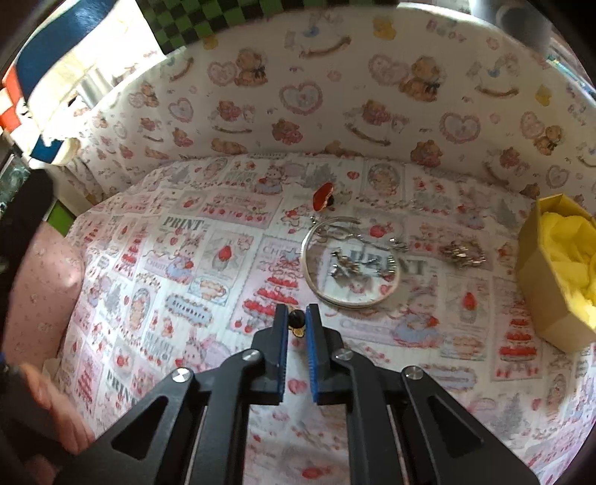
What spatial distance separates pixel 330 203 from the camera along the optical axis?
17.3cm

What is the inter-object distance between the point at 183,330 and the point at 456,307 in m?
0.18

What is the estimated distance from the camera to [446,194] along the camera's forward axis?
0.510 feet

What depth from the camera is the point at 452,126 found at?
12.9 cm

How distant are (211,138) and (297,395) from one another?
0.25 meters

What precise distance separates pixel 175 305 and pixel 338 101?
0.20 m

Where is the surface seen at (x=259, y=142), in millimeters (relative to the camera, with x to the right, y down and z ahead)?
(-38, -111, 212)

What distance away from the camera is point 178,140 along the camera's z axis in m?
0.23

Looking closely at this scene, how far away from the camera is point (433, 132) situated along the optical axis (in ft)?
0.47

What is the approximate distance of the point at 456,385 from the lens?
0.09m

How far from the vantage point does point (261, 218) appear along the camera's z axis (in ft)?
0.58

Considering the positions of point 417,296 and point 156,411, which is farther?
point 417,296

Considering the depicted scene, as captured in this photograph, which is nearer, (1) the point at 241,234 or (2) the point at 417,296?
(2) the point at 417,296

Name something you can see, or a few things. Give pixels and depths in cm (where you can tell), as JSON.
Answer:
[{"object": "red earring", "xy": [322, 197], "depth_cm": 16.8}, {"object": "cloth-covered back wall", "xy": [335, 93], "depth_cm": 14.5}, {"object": "silver bangle", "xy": [346, 299]}, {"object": "small black-and-gold earring", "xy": [296, 322], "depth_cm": 11.9}]

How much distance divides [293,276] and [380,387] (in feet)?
0.33

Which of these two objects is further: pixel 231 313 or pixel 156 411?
pixel 231 313

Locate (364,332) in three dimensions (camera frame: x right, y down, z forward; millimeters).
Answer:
(40, 47, 123)

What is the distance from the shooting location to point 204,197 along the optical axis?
0.668 ft
